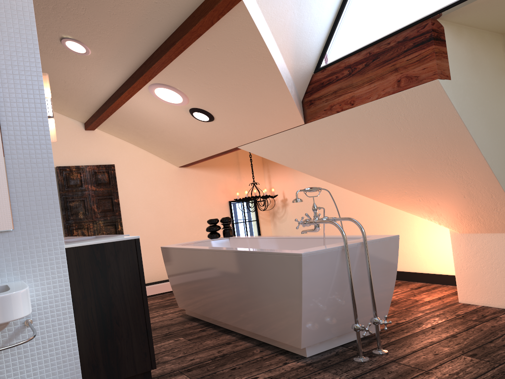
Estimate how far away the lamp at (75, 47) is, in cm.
334.9
